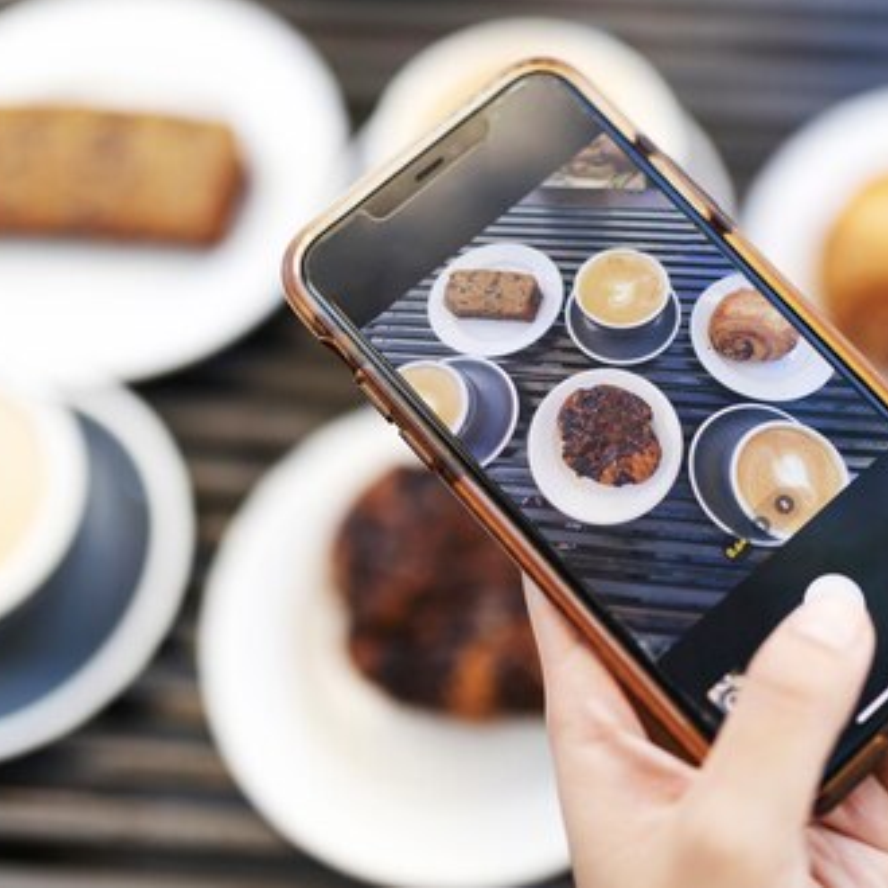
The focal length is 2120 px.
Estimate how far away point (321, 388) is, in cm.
63.0
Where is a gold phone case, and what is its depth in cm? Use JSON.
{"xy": [542, 561], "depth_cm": 48.3}
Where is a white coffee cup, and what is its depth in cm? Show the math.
Location: (534, 41)
Edges: (396, 74), (698, 125)
Apparent span = sqrt((698 - 396)^2 + (125 - 74)^2) = 306 px
Real span ≈ 9.4 cm
Depth = focal length * real span / apparent span = 2120 * 9.4 / 306 = 65.1 cm
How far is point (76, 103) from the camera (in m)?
0.67
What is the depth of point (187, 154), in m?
0.65
